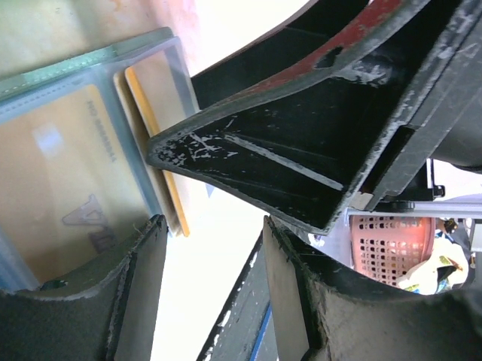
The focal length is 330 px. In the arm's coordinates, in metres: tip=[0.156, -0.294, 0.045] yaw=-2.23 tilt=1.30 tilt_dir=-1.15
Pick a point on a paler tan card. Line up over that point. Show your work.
Paler tan card: pixel (45, 169)
Spot straight below the gripper: (213, 222)
Error right in the image ≈ -0.065 m
Error up in the image ≈ 0.018 m
Image right, in the arm's axes = (cos(yaw), sin(yaw)) = (cos(-2.23), sin(-2.23)) = (-0.612, -0.790)
Image up, in the arm's axes = (-sin(yaw), cos(yaw)) = (0.790, -0.612)
Move = error right × image right + error up × image up = -0.065 × (-0.612, -0.790) + 0.018 × (0.790, -0.612) = (0.054, 0.040) m
Target = tip + move = (0.156, -0.294) + (0.054, 0.040) = (0.210, -0.254) m
Length of the move = √(0.054² + 0.040²) = 0.067 m
Already lined up (within 0.02 m)? 0.067 ≥ 0.02, so no
